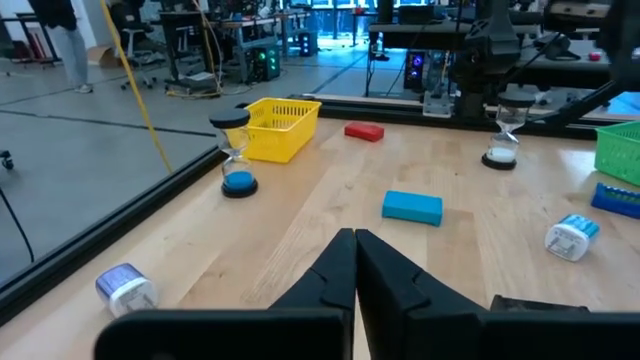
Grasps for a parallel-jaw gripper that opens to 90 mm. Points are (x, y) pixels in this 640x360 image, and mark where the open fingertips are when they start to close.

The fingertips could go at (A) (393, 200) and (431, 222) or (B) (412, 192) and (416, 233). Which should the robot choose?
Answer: B

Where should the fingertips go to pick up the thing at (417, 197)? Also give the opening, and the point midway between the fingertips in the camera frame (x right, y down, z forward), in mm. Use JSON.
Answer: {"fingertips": [[374, 202], [452, 218]], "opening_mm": 87, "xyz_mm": [99, 30, 360]}

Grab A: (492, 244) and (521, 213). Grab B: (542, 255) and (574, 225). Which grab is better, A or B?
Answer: B

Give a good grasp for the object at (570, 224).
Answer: [[539, 232], [604, 256]]

